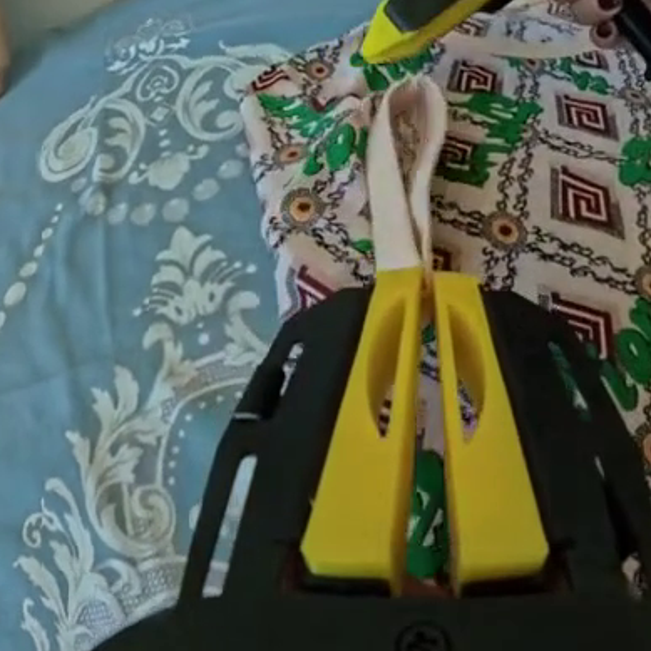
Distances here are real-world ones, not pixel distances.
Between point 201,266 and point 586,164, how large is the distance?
295 mm

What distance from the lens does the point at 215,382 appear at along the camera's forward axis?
11.29 inches

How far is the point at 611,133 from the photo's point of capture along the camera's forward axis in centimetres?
31.3

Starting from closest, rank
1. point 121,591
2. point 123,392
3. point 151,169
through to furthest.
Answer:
point 121,591 → point 123,392 → point 151,169

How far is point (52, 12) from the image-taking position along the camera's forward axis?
0.635 meters

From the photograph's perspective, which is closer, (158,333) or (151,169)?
(158,333)

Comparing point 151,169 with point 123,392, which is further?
point 151,169

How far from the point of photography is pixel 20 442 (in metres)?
0.297

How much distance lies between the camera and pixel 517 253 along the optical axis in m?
0.280

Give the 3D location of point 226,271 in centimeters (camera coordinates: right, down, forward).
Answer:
(-6.9, -3.6, 32.5)

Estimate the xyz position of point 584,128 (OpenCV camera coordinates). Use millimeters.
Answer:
(207, -162, 321)

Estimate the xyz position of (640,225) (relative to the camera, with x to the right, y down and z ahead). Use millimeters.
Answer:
(214, -68, 268)

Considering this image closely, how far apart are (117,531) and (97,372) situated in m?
0.108

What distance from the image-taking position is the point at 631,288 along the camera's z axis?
0.250 meters

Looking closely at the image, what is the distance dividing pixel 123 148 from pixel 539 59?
416mm

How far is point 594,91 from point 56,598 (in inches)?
22.25

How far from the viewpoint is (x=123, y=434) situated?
0.929 ft

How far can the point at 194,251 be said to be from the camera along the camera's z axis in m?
0.341

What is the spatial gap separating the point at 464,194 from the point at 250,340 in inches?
6.91

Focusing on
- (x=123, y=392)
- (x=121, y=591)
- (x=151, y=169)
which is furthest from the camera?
(x=151, y=169)

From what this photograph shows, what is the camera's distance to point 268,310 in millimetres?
304

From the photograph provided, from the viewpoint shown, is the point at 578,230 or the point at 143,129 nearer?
the point at 578,230

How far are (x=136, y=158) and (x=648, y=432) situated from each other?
460mm
